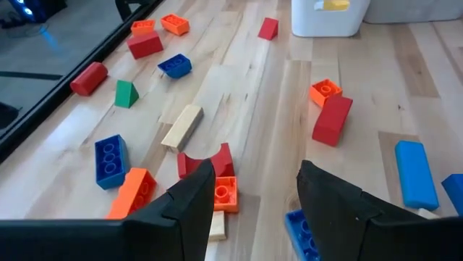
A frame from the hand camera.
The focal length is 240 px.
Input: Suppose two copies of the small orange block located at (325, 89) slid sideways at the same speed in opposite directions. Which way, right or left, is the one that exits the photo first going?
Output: Right.
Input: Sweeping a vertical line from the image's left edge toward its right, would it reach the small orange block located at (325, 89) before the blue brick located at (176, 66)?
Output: No.
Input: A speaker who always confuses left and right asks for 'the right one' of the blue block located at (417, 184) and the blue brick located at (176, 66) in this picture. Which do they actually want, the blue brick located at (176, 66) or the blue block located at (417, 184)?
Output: The blue brick.
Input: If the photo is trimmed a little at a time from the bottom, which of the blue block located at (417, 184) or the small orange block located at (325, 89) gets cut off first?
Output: The blue block.
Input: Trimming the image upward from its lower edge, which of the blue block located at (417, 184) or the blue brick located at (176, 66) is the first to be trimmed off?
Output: The blue block.
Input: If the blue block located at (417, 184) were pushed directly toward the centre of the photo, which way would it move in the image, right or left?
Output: Left.
